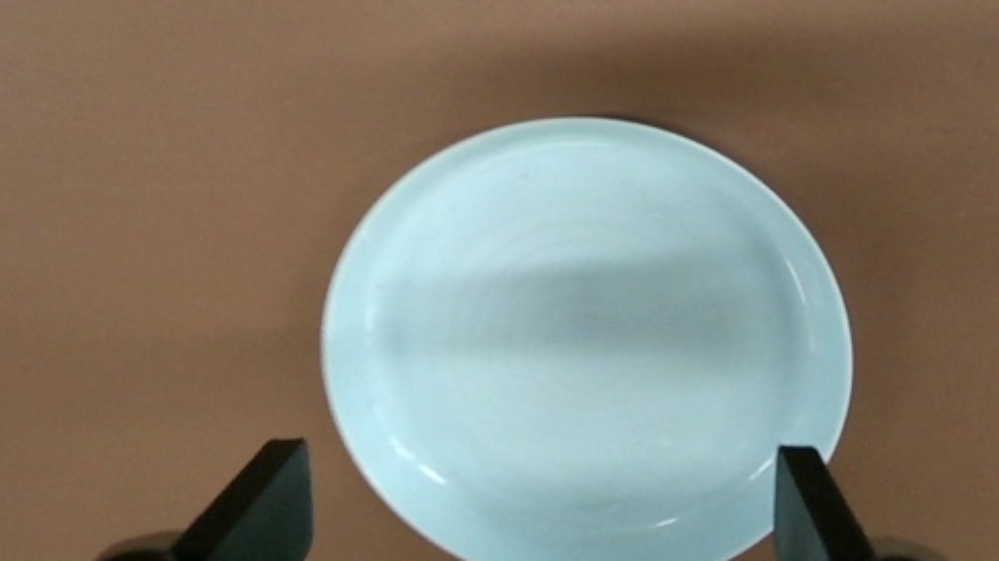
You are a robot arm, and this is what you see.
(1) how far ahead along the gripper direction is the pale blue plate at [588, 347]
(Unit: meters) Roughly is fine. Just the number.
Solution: 0.13
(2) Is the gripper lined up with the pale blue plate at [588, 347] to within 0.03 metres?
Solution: yep
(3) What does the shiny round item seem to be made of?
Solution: It seems to be made of glazed ceramic.
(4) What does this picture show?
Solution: An empty pale blue plate lies on a plain brown surface, with the two dark fingers of a gripper visible at the bottom of the view.
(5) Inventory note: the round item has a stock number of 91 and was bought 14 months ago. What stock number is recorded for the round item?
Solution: Stock number 91
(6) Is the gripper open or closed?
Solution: The gripper is open.
